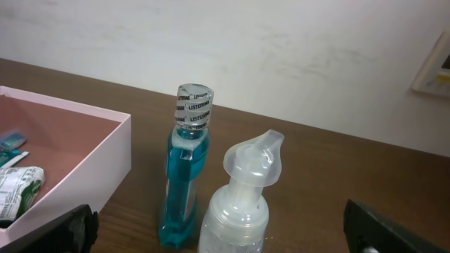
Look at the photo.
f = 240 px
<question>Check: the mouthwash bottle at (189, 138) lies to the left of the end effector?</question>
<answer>yes</answer>
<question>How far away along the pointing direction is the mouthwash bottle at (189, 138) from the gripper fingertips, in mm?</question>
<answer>118 millimeters</answer>
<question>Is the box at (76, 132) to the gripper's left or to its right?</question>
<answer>left</answer>
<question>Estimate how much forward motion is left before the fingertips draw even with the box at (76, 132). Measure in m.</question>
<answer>0.242 meters</answer>
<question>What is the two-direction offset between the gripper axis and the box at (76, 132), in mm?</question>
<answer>left by 195 millimeters / down by 78 millimeters</answer>
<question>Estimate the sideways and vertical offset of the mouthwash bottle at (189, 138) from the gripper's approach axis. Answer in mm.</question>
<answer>left by 18 millimeters / down by 24 millimeters</answer>
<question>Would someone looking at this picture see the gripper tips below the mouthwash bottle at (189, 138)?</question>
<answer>yes</answer>
